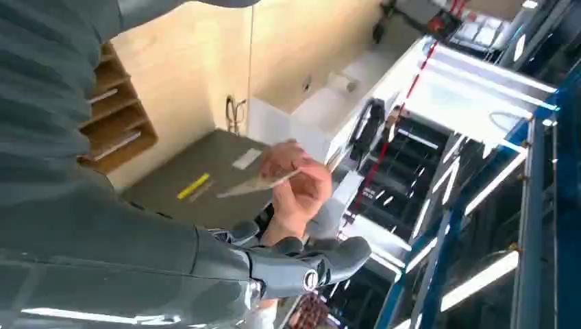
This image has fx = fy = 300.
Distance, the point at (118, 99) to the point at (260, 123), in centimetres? 47.0 cm.
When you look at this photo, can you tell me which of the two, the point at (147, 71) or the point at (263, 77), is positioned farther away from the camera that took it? The point at (263, 77).
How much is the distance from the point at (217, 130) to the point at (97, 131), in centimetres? 35.9 cm.
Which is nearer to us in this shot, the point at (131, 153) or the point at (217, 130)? The point at (131, 153).
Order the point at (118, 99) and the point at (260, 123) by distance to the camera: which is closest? The point at (118, 99).
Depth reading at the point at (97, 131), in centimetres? 33.7 cm.
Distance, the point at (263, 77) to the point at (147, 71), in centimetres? 35.3 cm.
